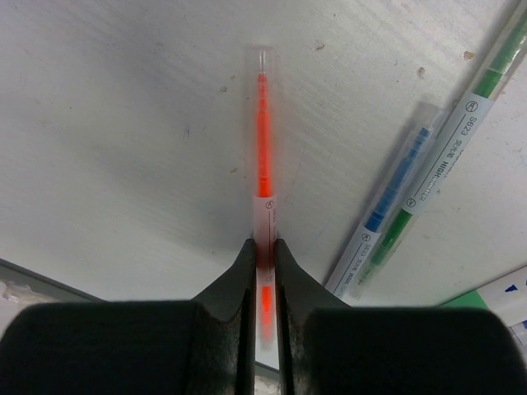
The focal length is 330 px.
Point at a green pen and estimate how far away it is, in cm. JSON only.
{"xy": [507, 53], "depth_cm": 10.6}
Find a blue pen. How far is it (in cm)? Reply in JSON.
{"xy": [426, 123], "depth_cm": 11.9}
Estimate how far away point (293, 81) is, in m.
0.113
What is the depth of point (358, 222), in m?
0.142
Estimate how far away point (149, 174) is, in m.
0.134
